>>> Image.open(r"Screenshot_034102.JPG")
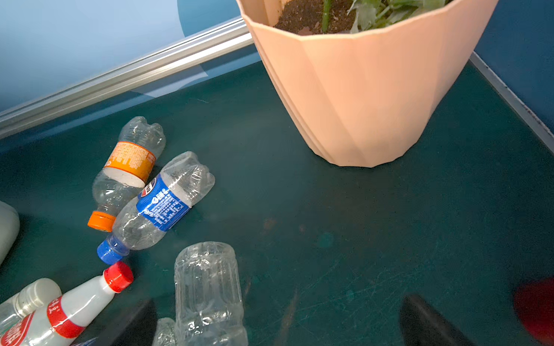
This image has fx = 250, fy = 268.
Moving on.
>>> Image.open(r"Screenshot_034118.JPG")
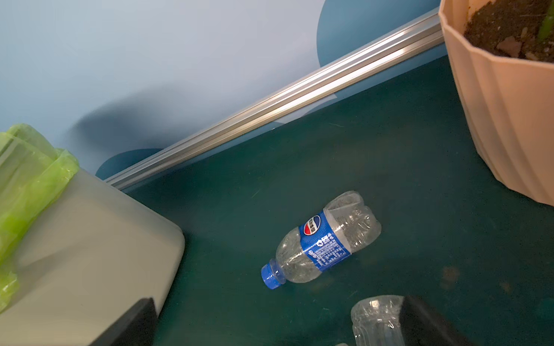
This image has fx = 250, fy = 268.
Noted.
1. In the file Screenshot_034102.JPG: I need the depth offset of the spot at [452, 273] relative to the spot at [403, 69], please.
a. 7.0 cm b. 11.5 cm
a.
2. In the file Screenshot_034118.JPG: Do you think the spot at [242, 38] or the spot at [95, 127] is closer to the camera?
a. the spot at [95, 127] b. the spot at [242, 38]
b.
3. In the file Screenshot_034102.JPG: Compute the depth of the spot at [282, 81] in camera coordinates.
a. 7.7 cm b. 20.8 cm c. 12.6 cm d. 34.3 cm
b.
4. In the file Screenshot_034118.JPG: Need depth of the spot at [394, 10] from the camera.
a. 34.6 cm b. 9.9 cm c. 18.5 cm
a.
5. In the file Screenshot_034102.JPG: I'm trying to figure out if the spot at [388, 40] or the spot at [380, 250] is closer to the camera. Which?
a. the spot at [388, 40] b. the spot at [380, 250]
a.
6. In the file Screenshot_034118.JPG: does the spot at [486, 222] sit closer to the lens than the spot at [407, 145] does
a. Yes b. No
a.
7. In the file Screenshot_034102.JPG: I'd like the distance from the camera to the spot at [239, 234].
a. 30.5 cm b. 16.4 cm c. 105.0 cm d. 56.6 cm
a.
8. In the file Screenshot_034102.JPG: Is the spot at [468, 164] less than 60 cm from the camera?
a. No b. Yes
b.
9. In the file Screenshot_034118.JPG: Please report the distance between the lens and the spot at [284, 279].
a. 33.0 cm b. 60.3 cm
a.
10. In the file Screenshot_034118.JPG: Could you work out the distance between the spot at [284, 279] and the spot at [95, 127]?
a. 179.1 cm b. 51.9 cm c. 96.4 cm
b.
